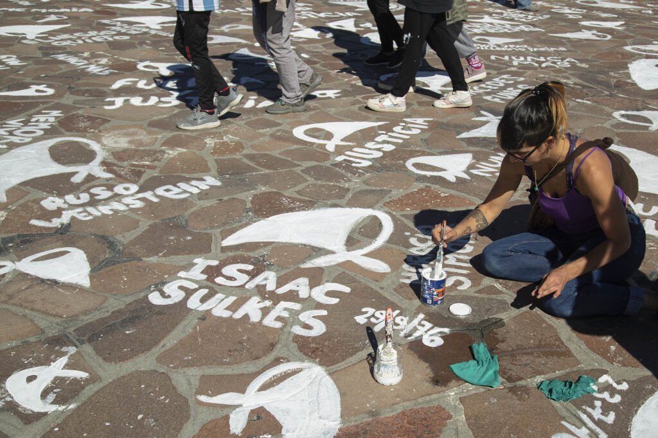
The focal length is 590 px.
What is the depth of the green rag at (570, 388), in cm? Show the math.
Endpoints: (538, 389), (595, 382)
Real span: about 22.8 cm
Apparent span = sqrt((595 - 538)^2 + (389 - 382)^2) = 57 px
Depth = focal length * real span / apparent span = 590 * 22.8 / 57 = 236.0 cm
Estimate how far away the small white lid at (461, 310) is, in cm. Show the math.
Endpoints: (448, 308), (471, 311)
Real span: about 11.0 cm
Apparent span = sqrt((471 - 448)^2 + (311 - 308)^2) = 23 px
Depth = focal length * real span / apparent span = 590 * 11.0 / 23 = 282.2 cm
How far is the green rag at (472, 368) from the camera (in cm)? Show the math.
Endpoints: (449, 366), (499, 383)
Real span: about 22.1 cm
Apparent span = sqrt((499 - 449)^2 + (383 - 366)^2) = 53 px
Depth = focal length * real span / apparent span = 590 * 22.1 / 53 = 246.0 cm
